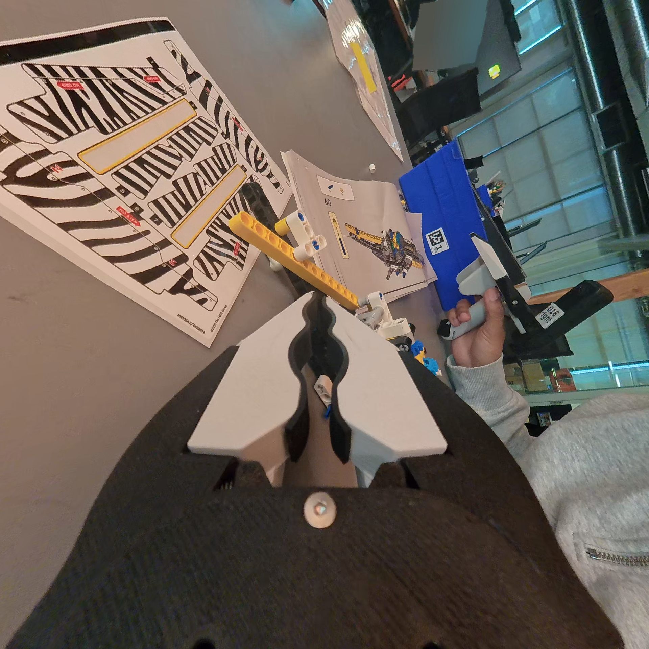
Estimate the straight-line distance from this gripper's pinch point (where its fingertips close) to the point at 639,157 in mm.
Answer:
7125

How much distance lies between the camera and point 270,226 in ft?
0.47

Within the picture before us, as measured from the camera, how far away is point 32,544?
2.61 inches

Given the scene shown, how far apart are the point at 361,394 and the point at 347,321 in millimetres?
39

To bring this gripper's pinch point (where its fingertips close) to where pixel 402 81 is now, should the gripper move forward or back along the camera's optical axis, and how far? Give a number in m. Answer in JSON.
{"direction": "forward", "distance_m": 2.776}

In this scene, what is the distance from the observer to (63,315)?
0.08m

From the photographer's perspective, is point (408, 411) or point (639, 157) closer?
point (408, 411)

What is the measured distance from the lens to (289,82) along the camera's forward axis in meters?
0.24

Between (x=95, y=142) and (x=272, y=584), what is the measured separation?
144 millimetres

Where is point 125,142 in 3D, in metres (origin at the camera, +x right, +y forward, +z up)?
(-0.080, 0.110, 0.074)

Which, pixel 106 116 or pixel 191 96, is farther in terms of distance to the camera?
pixel 191 96

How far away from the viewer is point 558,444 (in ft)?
1.01

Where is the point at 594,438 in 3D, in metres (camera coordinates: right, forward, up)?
(0.290, 0.293, -0.122)

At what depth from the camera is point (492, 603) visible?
0.04 meters

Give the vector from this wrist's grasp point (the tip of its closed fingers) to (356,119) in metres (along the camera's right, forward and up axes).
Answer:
(0.044, 0.224, 0.269)

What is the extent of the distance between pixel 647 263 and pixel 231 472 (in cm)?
696.0

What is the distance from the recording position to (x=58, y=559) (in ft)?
0.23

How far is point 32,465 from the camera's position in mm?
69

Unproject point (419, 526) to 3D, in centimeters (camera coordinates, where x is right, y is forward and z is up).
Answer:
(1.7, 4.8, -3.6)

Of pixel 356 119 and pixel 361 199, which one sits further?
pixel 356 119

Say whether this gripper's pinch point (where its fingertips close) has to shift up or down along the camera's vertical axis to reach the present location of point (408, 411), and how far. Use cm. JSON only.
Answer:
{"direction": "down", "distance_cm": 3.8}

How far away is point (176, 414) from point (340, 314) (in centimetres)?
6.9

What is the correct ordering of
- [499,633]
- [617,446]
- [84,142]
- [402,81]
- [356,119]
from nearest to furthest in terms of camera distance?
[499,633] < [84,142] < [617,446] < [356,119] < [402,81]

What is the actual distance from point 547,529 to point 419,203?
0.53 meters

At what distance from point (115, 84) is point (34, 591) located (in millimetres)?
171

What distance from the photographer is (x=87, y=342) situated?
0.278ft

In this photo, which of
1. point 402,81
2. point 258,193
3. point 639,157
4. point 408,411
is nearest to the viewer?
point 408,411
